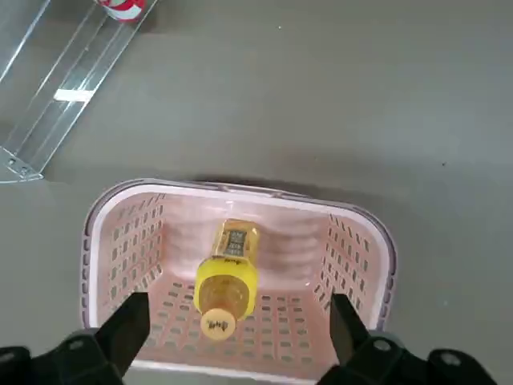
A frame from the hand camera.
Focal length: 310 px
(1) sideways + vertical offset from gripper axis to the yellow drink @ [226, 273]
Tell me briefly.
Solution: Shift 0.023 meters left and 0.038 meters down.
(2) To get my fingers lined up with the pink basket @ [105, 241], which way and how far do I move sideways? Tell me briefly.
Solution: Maybe 0.141 meters left.
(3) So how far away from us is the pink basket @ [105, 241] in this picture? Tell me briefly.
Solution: I'd say 0.299 meters.
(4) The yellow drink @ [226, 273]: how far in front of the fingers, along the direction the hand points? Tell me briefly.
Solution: Estimated 0.131 meters.
